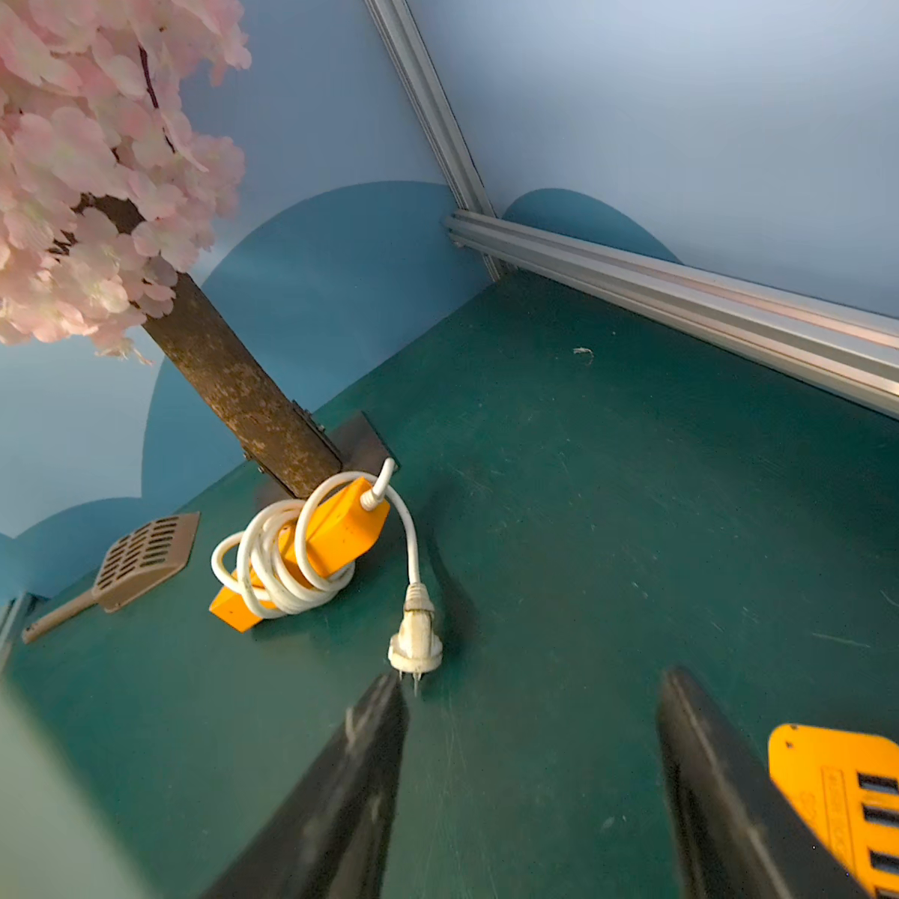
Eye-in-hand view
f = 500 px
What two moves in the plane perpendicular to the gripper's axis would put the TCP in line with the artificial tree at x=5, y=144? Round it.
Aligning the claw with the artificial tree at x=5, y=144 in the gripper's frame takes 30 cm to the left and 9 cm up.
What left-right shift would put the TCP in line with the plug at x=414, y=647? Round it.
For the plug at x=414, y=647: 7 cm to the left.
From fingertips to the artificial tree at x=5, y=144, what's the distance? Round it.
The artificial tree at x=5, y=144 is 40 cm away.
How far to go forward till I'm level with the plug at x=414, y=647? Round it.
Something like 16 cm.
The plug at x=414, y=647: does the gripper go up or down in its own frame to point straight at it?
In the end effector's frame, the vertical direction toward the plug at x=414, y=647 is down.
